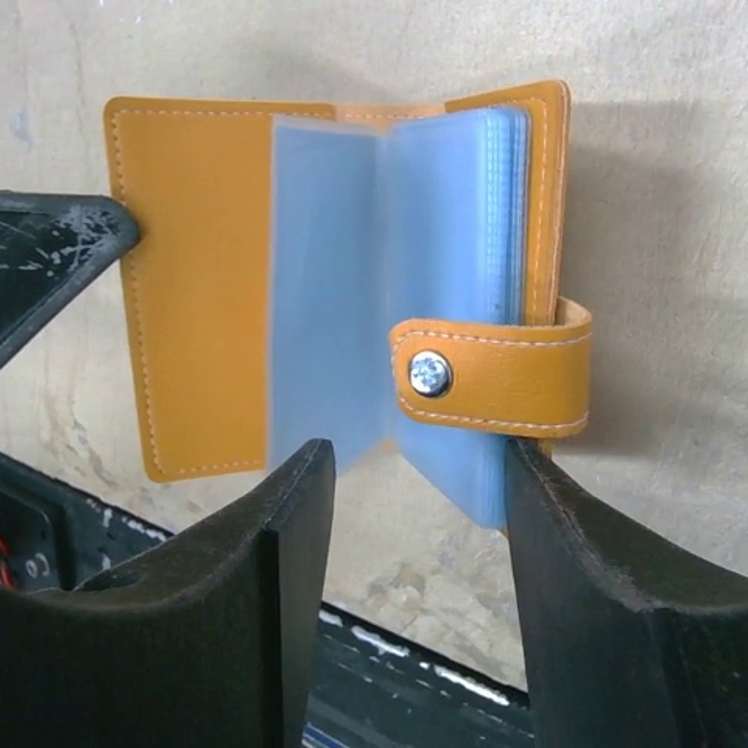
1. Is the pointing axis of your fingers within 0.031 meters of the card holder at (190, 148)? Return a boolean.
false
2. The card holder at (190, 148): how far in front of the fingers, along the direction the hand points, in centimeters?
about 7.2 centimeters
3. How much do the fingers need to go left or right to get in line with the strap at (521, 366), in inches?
right 0.8 inches
